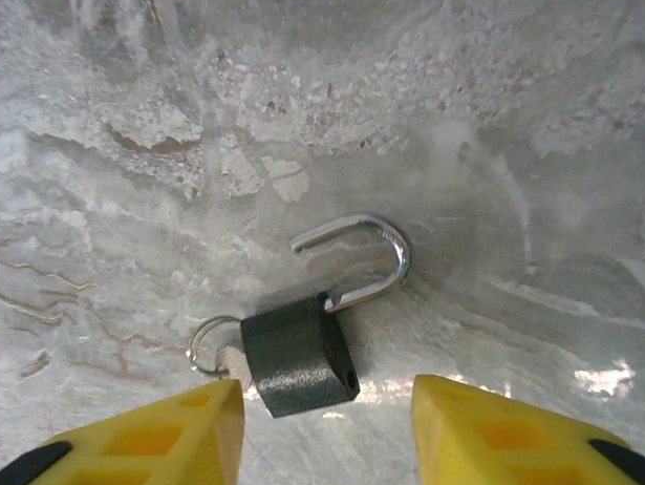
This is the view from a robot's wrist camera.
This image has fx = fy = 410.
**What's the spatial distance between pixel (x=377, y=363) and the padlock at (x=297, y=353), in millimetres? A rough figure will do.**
25 mm

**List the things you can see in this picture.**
Padlock, key on a ring, yellow gripper fingers, grey surface

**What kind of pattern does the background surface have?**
Marble-like veins and speckled patches

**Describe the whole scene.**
An open padlock with a dark body and a shiny silver shackle lies on a grey, stone-look surface, with a metal ring and key at its lower end. Two yellow gripper fingers reach in from the bottom corners of the view. Light reflects off the surface near the bottom and on the right.

